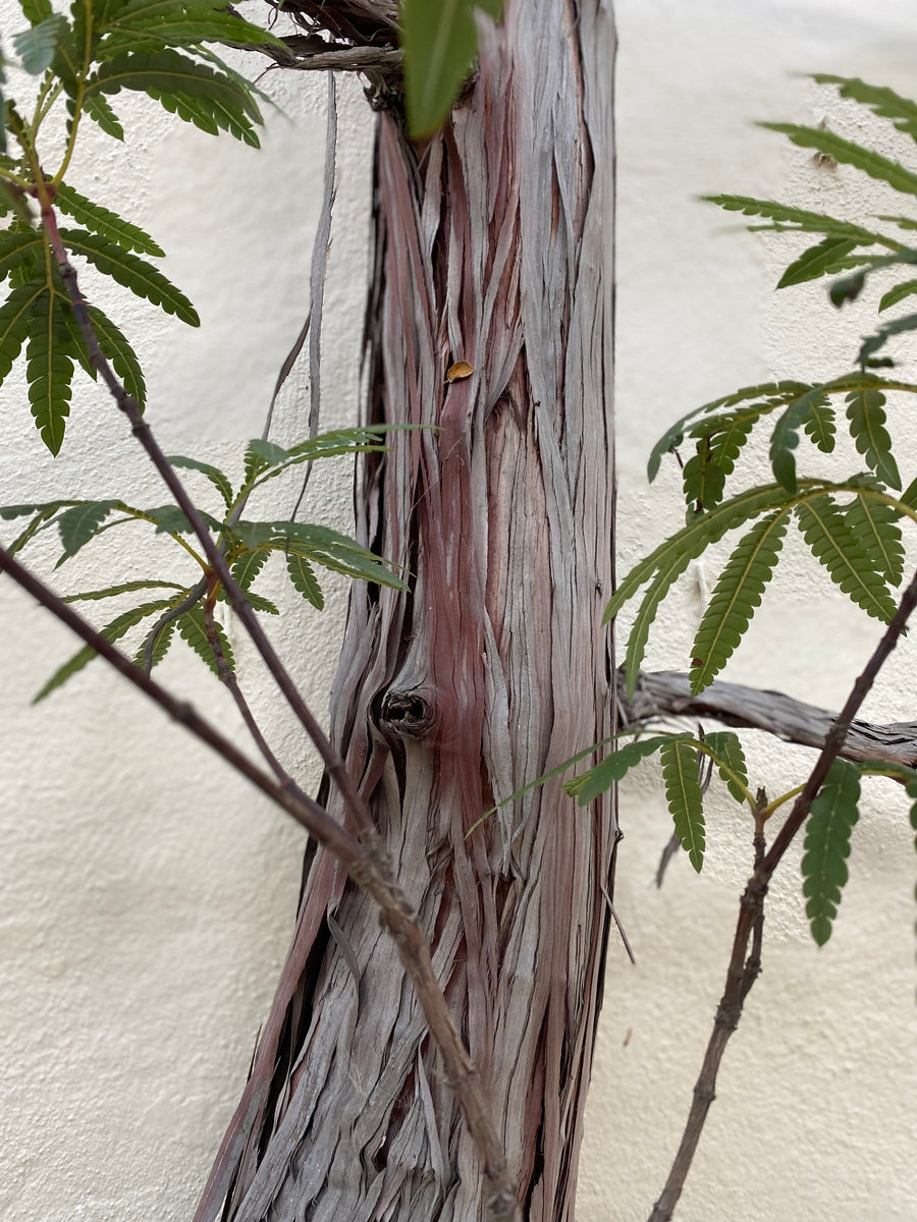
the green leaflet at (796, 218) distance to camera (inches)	16.2
